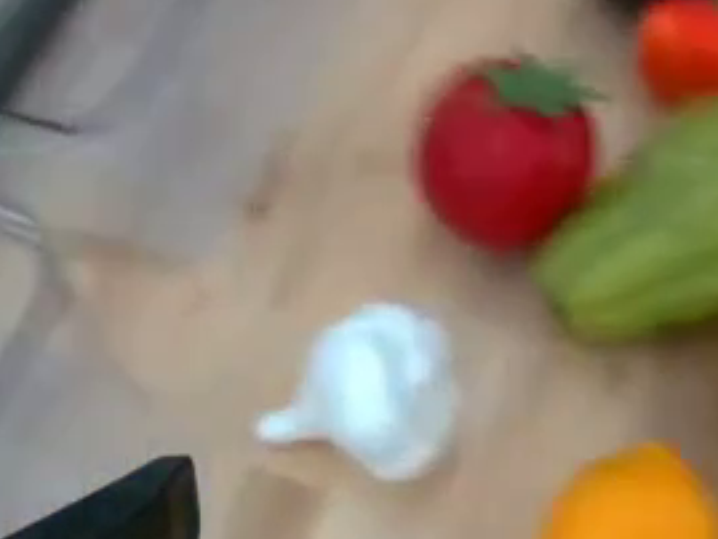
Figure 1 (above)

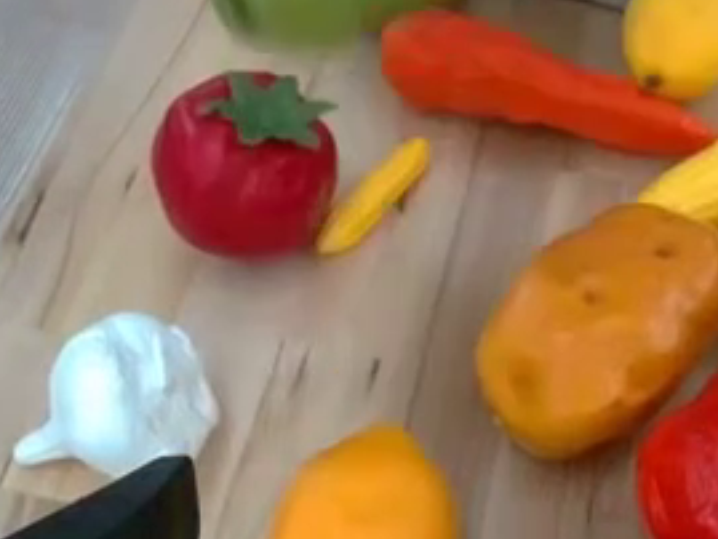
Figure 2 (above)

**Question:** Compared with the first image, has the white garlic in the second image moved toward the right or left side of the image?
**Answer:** left

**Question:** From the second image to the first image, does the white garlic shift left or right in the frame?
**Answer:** right

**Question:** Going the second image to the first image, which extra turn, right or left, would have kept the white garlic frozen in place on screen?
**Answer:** right

